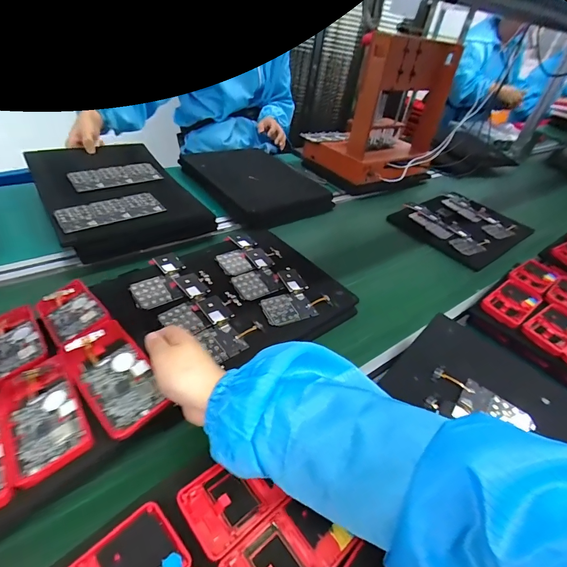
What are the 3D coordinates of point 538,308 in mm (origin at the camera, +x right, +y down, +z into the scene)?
(457, 46, 616)

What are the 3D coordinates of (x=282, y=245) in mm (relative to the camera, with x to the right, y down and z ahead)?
(-1, -73, 661)

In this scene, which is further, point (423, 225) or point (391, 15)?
point (391, 15)

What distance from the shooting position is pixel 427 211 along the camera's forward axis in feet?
3.013

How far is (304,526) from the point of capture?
300 mm

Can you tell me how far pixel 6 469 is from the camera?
288mm

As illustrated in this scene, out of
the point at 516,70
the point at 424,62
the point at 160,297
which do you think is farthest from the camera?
the point at 516,70

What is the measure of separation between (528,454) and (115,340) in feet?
1.230

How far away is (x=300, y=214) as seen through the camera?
832 millimetres

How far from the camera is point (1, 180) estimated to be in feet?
3.282

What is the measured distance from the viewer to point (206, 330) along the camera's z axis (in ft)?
1.539

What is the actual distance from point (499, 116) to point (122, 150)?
87.95 inches

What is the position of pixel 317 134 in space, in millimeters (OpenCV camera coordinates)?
(106, -467, 1085)

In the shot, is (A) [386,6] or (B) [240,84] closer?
(B) [240,84]

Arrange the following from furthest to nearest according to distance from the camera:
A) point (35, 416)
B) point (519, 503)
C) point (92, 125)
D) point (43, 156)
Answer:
point (92, 125) > point (43, 156) > point (35, 416) > point (519, 503)

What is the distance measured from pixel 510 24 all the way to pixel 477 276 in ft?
5.217

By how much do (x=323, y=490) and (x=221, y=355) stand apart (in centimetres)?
22.1

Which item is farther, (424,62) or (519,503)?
(424,62)

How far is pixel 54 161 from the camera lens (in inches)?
28.02

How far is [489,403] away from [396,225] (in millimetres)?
547

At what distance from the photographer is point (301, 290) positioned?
0.563 m

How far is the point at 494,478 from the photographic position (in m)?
0.211

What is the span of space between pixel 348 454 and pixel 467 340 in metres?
0.334
